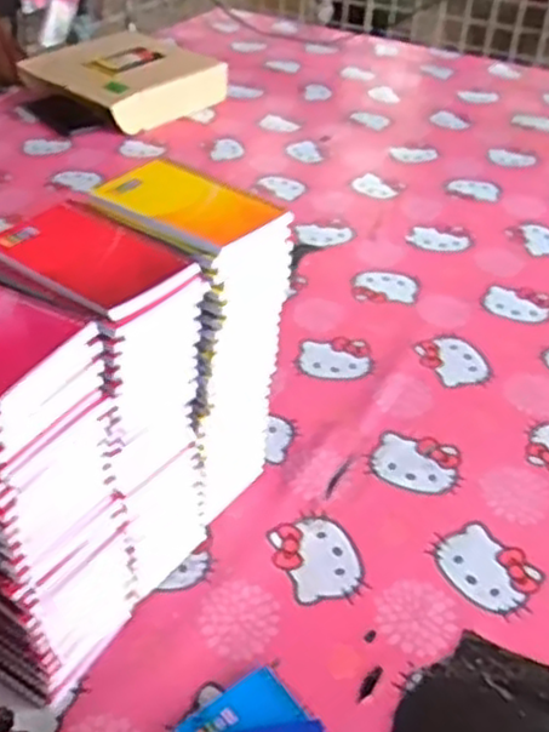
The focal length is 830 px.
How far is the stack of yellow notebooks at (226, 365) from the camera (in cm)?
69.1
